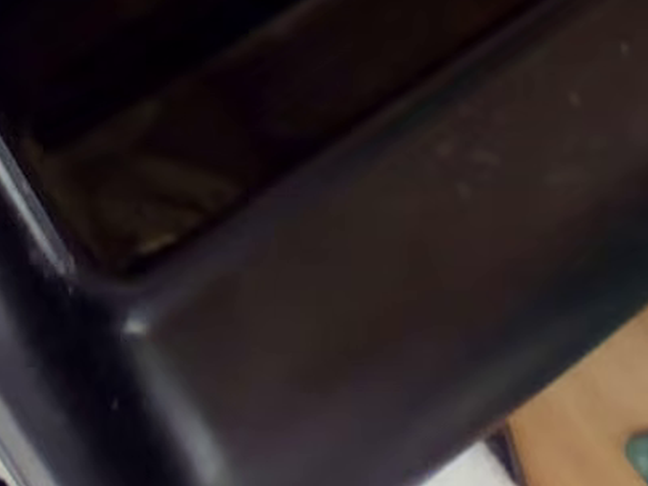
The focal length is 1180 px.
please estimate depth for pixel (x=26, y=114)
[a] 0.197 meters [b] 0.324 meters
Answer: a
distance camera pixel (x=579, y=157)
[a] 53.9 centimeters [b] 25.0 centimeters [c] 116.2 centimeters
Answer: b
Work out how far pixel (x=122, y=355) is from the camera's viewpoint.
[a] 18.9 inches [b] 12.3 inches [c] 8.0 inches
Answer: c
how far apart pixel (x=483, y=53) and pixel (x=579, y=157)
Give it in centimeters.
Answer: 3.0 centimeters
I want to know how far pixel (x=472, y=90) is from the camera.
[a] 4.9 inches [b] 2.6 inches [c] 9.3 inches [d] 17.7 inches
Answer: c
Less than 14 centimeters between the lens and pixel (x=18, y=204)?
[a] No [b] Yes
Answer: a
